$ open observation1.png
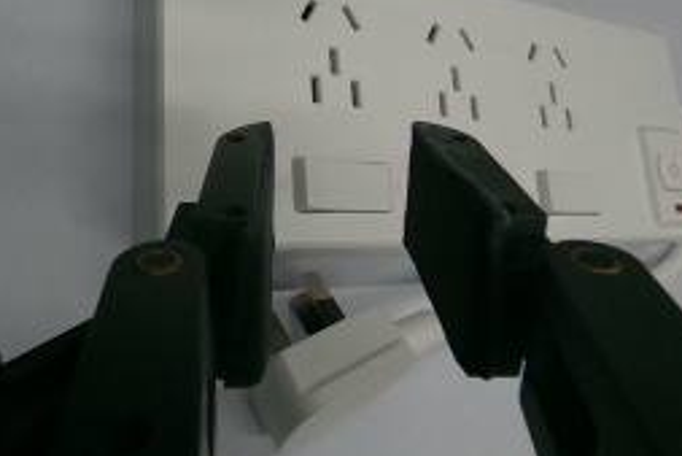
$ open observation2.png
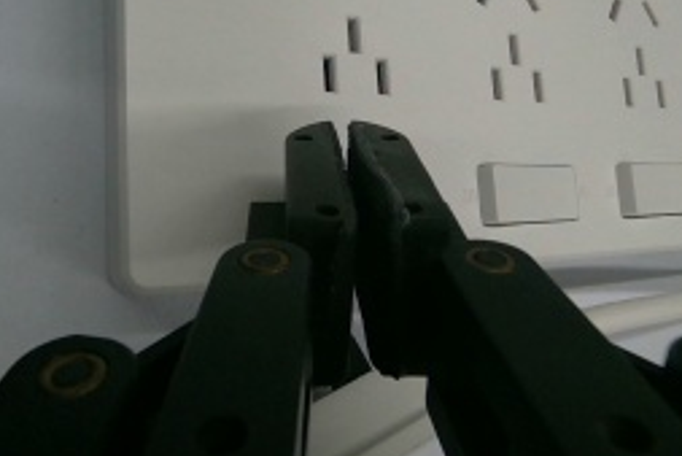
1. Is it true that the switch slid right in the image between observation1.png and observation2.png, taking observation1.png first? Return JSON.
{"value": "yes"}
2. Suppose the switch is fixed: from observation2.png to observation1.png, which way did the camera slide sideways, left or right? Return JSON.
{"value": "right"}
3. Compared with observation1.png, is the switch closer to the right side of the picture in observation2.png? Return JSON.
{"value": "yes"}
